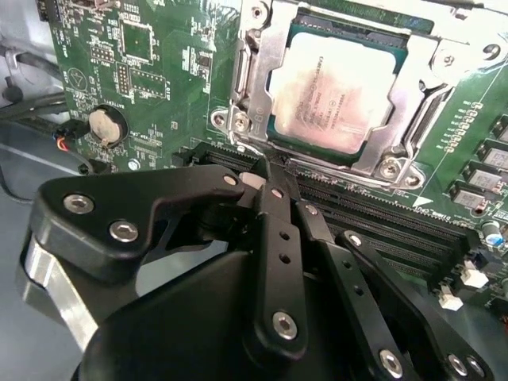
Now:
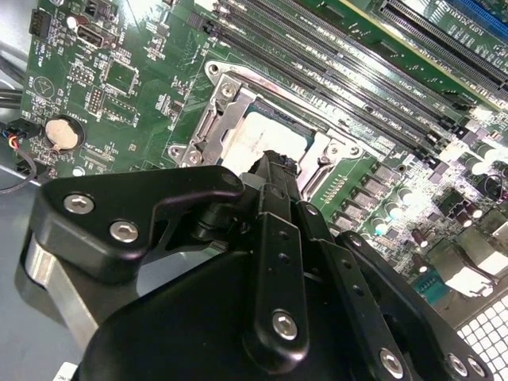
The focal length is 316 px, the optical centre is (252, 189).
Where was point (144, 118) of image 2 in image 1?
[175, 86]
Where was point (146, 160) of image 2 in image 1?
[192, 137]
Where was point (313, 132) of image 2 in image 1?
[405, 38]
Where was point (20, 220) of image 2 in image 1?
hidden
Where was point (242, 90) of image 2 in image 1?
[275, 4]
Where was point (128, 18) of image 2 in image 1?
out of view
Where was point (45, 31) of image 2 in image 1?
[53, 13]
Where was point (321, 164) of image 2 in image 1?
[427, 91]
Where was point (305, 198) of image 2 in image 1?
[409, 150]
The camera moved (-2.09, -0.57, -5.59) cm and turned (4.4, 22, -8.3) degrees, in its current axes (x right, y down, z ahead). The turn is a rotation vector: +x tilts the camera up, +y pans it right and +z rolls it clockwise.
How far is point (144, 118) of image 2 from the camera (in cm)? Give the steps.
Match in image 1: (175, 86)
Lens distortion: small
Corrected for the turn = (175, 86) rotated by (-4.4, -22, 8.3) degrees = (48, 75)
Shift in x = 48 - 144 = -96 px
Pixels from centre = 48 - 252 = -204 px
Depth = (focal length * move right - pixels from centre * move ahead) / shift = (316 * (-2.09) - (-204) * (-5.59)) / (-96) = (-660.44 - 1140.36) / (-96) = -1800.8 / (-96) = 18.8 cm
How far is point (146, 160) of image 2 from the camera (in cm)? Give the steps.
Match in image 1: (192, 137)
Lens distortion: small
Corrected for the turn = (192, 137) rotated by (-4.4, -22, 8.3) degrees = (59, 137)
Shift in x = 59 - 146 = -87 px
Pixels from centre = 59 - 252 = -193 px
Depth = (focal length * move right - pixels from centre * move ahead) / shift = (316 * (-2.09) - (-193) * (-5.59)) / (-87) = (-660.44 - 1078.87) / (-87) = -1739.31 / (-87) = 20.0 cm
